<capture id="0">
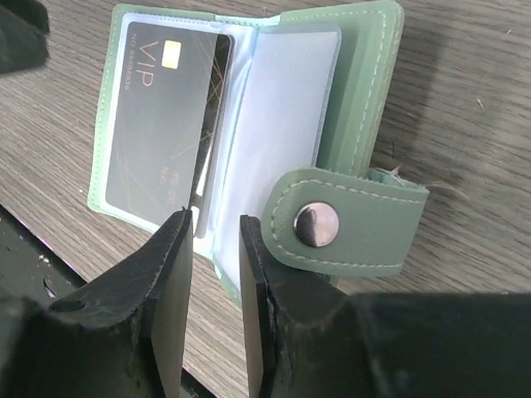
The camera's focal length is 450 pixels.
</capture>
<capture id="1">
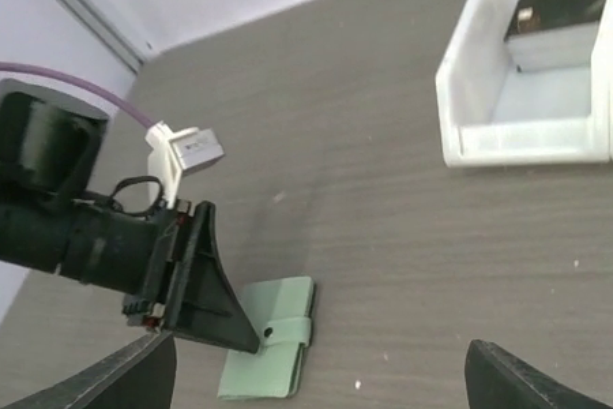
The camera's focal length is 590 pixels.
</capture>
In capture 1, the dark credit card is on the right.
